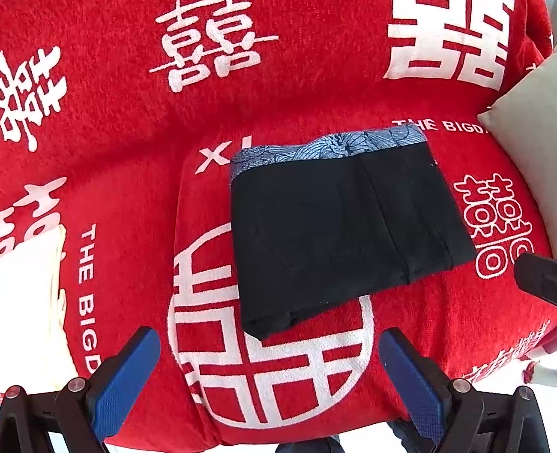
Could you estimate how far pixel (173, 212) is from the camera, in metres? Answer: Looks like 0.403 metres.
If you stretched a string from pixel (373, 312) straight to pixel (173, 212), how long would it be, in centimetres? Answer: roughly 32.9 centimetres
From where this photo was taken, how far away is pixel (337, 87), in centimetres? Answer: The camera is 38.6 centimetres from pixel (337, 87).
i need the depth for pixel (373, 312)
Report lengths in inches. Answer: It's about 11.4 inches away.
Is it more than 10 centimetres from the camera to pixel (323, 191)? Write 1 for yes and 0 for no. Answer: 1
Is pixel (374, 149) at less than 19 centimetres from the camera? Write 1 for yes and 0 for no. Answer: 0
